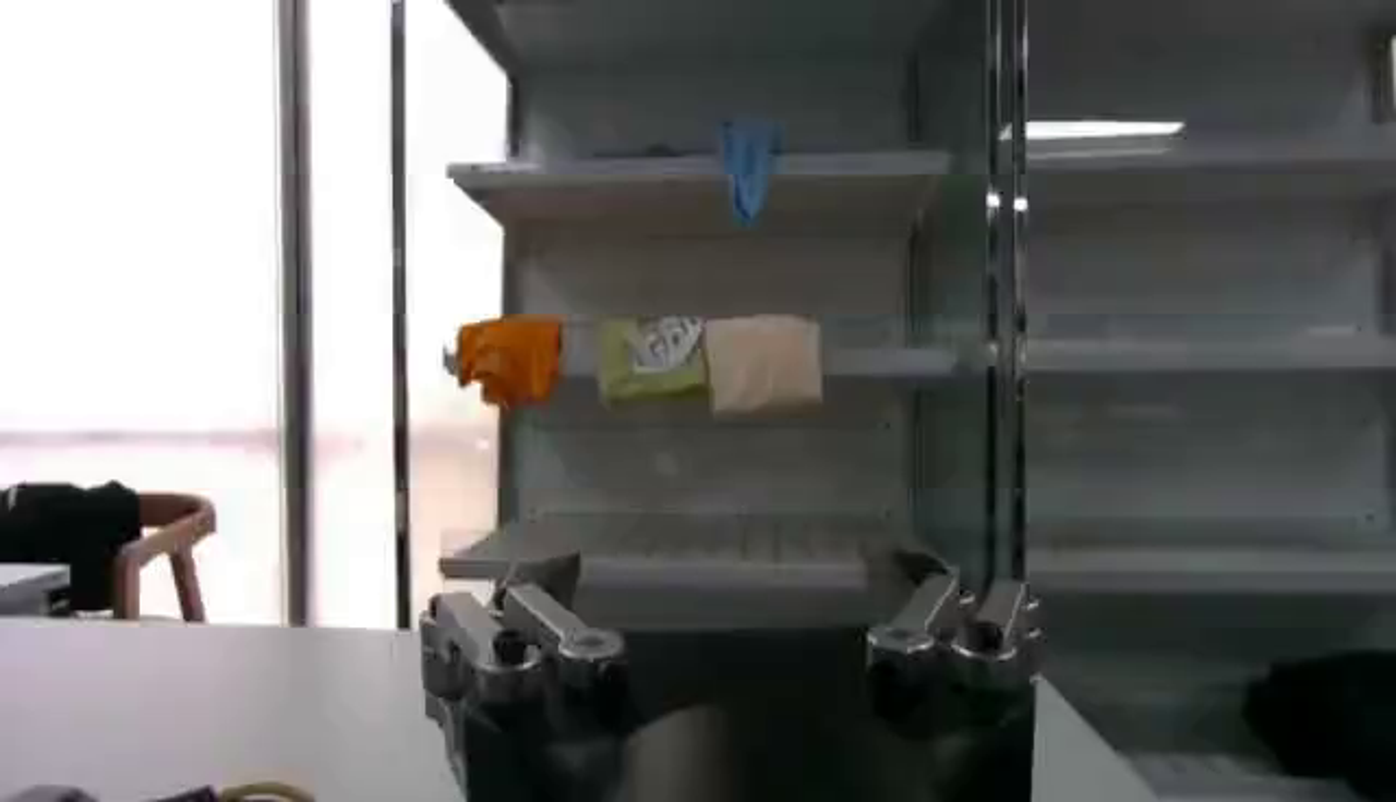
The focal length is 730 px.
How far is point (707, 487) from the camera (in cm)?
161.1
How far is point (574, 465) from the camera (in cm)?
163.8
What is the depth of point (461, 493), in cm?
187.5
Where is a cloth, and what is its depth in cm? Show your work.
Location: (764, 349)
Endpoints: (710, 368), (821, 358)
Size in pixels = √((821 - 710)² + (368 - 358)²) = 111 px
Physical size ≈ 18.7 cm
Depth = focal length × physical size / size in pixels = 730 × 18.7 / 111 = 123.0 cm
